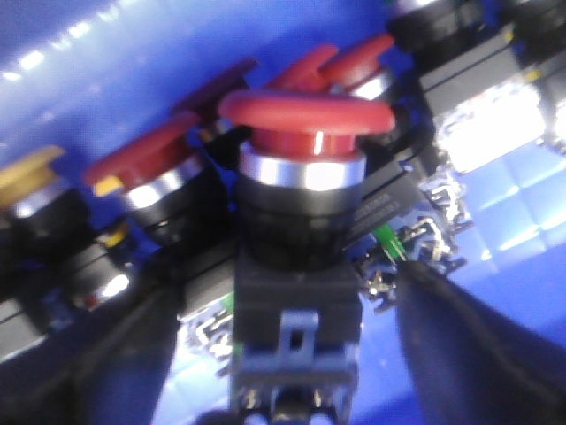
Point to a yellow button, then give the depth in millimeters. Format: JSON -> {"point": [31, 173], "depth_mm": 152}
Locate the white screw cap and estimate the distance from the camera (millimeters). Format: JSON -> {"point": null, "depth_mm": null}
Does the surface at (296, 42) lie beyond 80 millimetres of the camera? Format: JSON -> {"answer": true}
